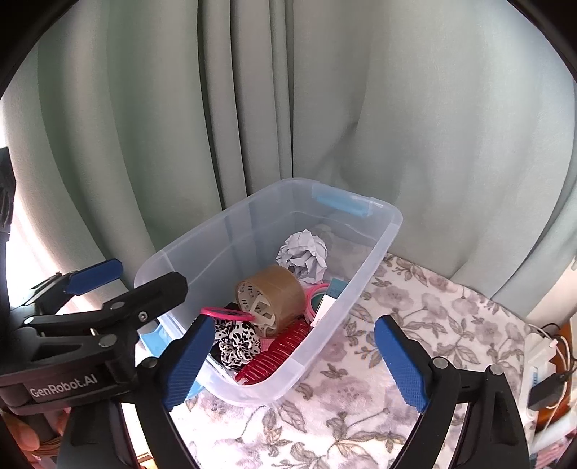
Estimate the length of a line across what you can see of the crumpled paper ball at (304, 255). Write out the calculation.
Real size ≈ 7.4 cm
Endpoints: (286, 240), (324, 273)
Size in the image = √((324 - 286)² + (273 - 240)²) = 50 px
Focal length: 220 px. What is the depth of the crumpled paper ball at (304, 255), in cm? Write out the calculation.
Depth = focal length · real size / size in the image = 220 · 7.4 / 50 = 32.6 cm
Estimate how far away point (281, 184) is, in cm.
34.3
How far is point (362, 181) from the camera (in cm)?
37.7
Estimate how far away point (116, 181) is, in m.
0.176
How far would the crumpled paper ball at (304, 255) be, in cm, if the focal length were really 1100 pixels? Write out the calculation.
Depth = focal length · real size / size in the image = 1100 · 7.4 / 50 = 162.8 cm
